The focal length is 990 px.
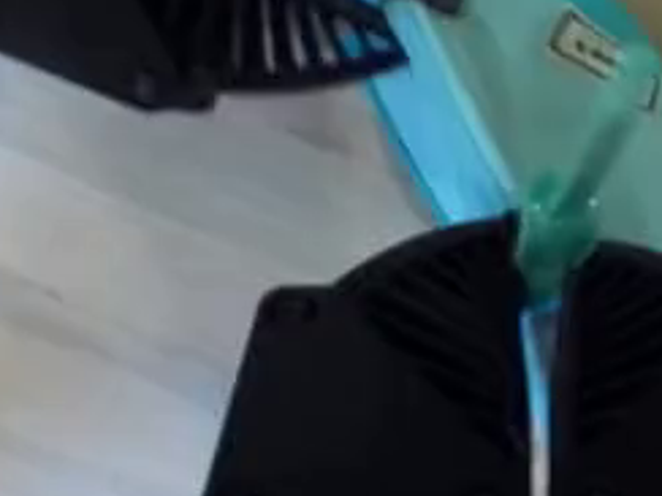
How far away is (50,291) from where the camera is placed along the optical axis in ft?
1.27

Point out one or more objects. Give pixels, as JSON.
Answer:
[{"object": "small label", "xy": [590, 47]}]

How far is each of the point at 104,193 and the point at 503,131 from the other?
7.64 inches

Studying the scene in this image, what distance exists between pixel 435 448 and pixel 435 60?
11.3 cm

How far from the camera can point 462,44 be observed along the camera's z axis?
0.23 m

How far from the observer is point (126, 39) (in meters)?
0.22

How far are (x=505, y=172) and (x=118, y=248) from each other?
0.671 ft

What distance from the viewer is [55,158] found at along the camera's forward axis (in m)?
0.37

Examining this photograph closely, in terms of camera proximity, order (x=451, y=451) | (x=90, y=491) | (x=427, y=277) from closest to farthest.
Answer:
1. (x=451, y=451)
2. (x=427, y=277)
3. (x=90, y=491)

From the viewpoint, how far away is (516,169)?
0.20 metres

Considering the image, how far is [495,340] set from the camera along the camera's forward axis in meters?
0.17

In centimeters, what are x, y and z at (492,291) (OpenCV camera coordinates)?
(2.9, 0.8, 17.7)

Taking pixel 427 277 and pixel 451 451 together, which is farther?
pixel 427 277

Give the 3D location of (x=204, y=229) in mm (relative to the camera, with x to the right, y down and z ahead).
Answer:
(-42, -7, 364)

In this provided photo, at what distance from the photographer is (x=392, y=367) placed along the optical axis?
0.512 feet

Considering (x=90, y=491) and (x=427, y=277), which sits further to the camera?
(x=90, y=491)

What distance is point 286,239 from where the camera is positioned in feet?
1.17
